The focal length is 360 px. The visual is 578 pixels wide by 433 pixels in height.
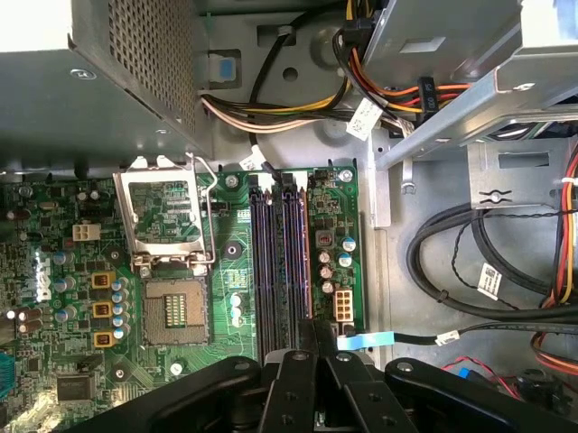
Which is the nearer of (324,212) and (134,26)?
(134,26)

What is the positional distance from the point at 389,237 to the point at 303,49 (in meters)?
0.138

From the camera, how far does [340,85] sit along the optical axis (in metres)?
0.236

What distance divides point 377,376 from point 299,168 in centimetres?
14.4

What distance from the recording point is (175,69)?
164mm

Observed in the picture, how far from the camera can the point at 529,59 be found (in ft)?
0.283

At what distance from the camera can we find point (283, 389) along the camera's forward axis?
91mm

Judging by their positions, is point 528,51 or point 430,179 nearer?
point 528,51

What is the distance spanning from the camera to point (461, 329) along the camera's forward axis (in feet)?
0.711

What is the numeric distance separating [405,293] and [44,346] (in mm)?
235

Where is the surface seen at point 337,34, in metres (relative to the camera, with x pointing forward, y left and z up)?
(0.169, -0.023, 0.089)

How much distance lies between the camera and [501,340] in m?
0.233

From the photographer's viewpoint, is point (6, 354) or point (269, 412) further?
point (6, 354)

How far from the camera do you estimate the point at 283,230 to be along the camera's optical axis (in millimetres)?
220

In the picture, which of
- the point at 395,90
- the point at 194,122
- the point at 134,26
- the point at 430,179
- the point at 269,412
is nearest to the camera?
the point at 269,412

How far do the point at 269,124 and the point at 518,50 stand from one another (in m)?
0.159

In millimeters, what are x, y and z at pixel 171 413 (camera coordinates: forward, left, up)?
(83, 28, -45)

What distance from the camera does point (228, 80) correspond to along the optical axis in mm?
235

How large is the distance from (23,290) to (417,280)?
0.827 ft

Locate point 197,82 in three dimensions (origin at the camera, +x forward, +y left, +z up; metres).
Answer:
(0.202, 0.053, 0.079)

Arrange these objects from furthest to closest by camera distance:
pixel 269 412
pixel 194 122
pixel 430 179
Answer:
pixel 430 179 > pixel 194 122 > pixel 269 412

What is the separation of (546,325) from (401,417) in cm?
17.3

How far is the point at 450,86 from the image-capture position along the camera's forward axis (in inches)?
8.14
